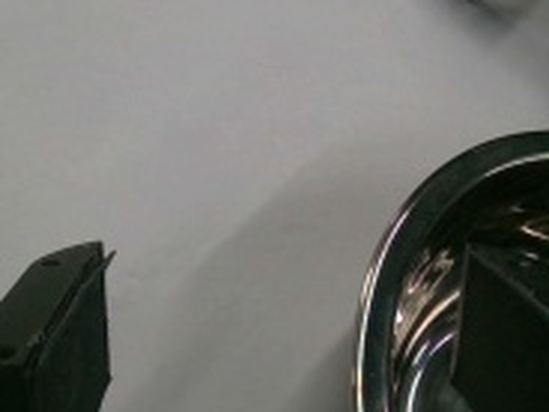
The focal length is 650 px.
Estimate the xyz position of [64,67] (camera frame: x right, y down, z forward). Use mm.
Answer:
(-61, -40, 185)

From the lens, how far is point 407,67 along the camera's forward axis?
0.735ft

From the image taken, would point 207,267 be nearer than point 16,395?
No

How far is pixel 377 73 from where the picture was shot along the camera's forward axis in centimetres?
21.9

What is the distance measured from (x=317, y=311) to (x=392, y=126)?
0.228ft

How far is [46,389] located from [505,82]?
0.670 feet

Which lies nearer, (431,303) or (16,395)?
(16,395)

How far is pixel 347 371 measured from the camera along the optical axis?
16.9 centimetres

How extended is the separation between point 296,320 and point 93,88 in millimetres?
88

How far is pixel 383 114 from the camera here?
0.21 metres

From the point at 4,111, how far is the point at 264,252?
0.08 meters

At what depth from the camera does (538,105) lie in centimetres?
23.3

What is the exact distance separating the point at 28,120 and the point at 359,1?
0.12 m

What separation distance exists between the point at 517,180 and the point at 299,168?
0.06 m

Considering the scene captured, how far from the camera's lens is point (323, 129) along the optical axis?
0.663ft

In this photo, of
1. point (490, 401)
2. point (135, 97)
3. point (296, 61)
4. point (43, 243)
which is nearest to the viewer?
point (490, 401)

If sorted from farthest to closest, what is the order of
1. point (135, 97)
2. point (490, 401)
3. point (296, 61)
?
1. point (296, 61)
2. point (135, 97)
3. point (490, 401)

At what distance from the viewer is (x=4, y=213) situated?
0.527 ft

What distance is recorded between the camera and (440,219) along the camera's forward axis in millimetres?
142

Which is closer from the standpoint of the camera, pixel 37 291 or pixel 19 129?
pixel 37 291

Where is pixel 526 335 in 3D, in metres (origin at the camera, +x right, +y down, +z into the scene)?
(0.033, 0.017, 0.087)

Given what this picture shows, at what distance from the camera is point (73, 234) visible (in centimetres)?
16.4

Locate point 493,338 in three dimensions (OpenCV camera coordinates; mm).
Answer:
(32, 19, 96)
